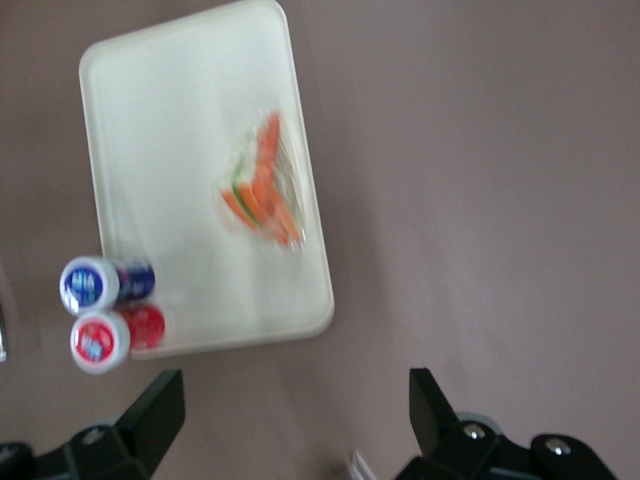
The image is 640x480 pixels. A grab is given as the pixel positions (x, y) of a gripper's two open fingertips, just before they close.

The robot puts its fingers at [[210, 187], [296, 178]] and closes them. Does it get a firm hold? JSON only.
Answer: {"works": true}

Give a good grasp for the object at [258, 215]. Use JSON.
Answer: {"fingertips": [[216, 184], [293, 175]]}

